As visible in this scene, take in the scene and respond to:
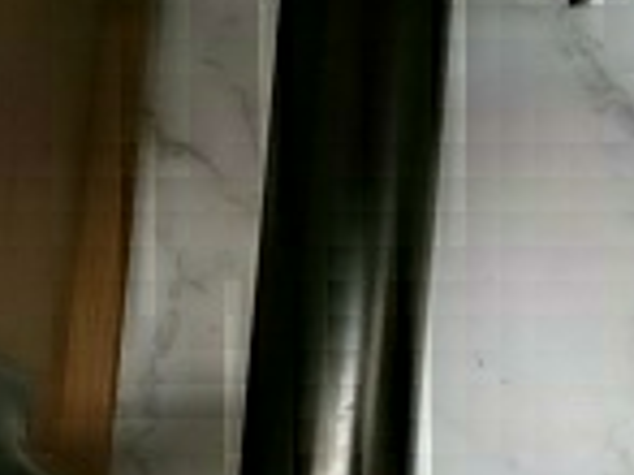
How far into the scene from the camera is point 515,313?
0.23 m

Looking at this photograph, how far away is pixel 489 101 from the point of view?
0.23 meters

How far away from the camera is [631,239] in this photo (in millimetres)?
228

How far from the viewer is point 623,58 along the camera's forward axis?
0.23m

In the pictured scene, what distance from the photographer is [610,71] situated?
0.23 metres

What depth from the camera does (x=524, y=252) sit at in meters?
0.23

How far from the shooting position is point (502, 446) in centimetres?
22.7
